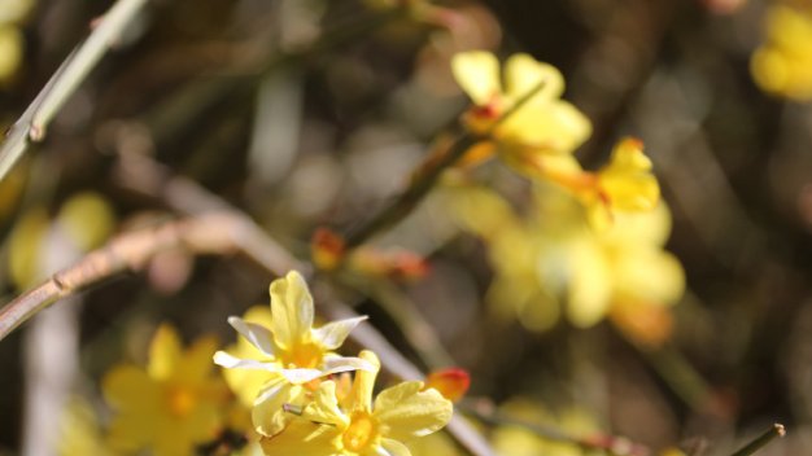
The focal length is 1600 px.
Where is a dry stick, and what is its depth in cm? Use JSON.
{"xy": [433, 174], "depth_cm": 23.6}
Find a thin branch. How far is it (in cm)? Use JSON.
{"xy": [389, 362], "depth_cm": 23.6}
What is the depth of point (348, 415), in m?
0.202
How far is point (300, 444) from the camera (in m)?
0.199
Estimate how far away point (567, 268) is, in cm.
33.3
